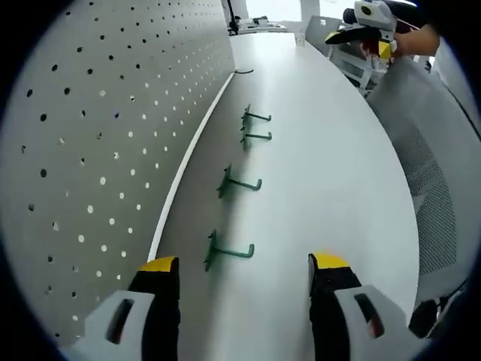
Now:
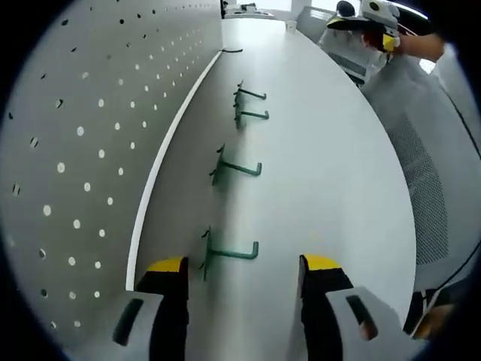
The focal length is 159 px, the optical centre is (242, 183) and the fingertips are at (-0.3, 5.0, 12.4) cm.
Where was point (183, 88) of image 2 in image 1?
[197, 116]
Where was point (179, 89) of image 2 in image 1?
[194, 117]
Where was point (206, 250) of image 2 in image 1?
[210, 248]
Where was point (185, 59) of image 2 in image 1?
[197, 88]
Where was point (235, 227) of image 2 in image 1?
[236, 231]
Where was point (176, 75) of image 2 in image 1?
[191, 104]
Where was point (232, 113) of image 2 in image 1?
[239, 135]
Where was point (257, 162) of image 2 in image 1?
[258, 179]
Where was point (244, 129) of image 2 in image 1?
[250, 150]
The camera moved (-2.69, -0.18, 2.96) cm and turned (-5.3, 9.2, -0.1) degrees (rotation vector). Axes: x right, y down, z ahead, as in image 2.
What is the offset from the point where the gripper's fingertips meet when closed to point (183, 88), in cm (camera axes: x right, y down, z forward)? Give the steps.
In image 1: (197, 116)
Lens distortion: too large to triangulate
Depth by eye ≈ 18.7 cm
Right of the camera ≈ -8.4 cm
Down from the camera ≈ -13.6 cm
From the fingertips = (right, down, depth) - fingertips = (-8.4, -13.6, 18.7) - (-0.3, 5.0, 12.4) = (-8.1, -18.6, 6.3) cm
Between the fingers? no
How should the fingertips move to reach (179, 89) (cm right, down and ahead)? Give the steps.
In image 1: (194, 117)
Lens distortion: too large to triangulate
Depth by eye ≈ 17.8 cm
Right of the camera ≈ -8.5 cm
Down from the camera ≈ -12.8 cm
From the fingertips = (right, down, depth) - fingertips = (-8.5, -12.8, 17.8) - (-0.3, 5.0, 12.4) = (-8.2, -17.8, 5.4) cm
Between the fingers? no
